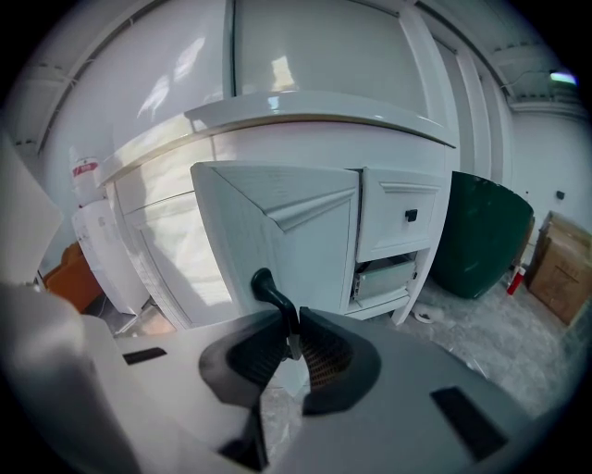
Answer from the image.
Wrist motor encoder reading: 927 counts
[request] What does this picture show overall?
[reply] A gripper with dark-padded fingers holds the black handle of a white cabinet's door, with a dark green container and a cardboard box off to the right.
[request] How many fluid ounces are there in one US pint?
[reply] There are 16 US fluid ounces in one US pint.
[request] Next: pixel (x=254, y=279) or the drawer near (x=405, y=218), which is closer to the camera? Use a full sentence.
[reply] Comparing pixel (x=254, y=279) with the drawer near (x=405, y=218), the nearer to the camera is pixel (x=254, y=279).
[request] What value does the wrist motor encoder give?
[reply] The wrist motor encoder reads 927 counts.
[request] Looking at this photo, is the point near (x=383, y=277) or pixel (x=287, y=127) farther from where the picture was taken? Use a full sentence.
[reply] Ranking the point near (x=383, y=277) and pixel (x=287, y=127) by depth, the farther comes out as the point near (x=383, y=277).
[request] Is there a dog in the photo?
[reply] No, there is no dog in the photo.
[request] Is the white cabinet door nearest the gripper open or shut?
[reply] Open
